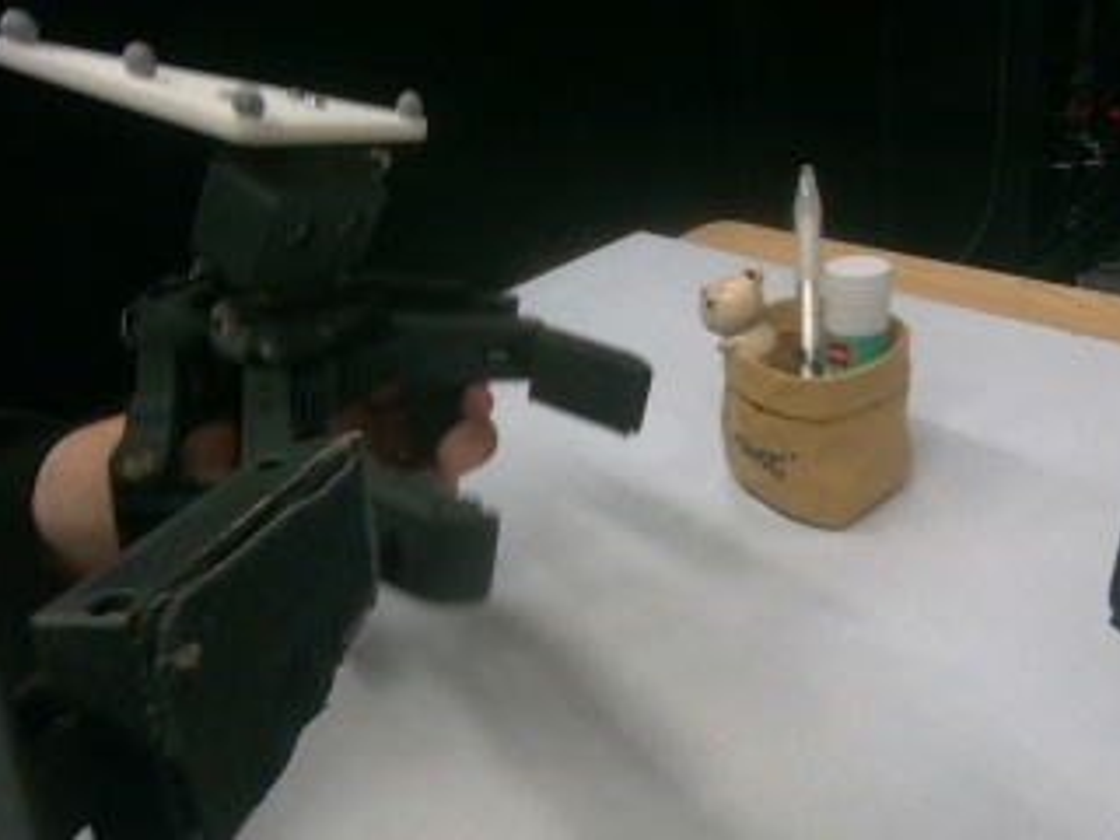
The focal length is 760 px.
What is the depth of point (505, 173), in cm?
114.7
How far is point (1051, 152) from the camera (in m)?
1.63
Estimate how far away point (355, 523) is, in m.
0.08
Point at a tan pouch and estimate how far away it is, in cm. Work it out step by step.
Location: (817, 439)
Opposite edges: (722, 414), (904, 414)
Apparent size = 904 − 722 = 182 px
True size ≈ 7.6 cm
Depth = focal length × true size / apparent size = 760 × 7.6 / 182 = 31.7 cm
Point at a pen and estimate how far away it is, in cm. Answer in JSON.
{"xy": [806, 194], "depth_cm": 33.9}
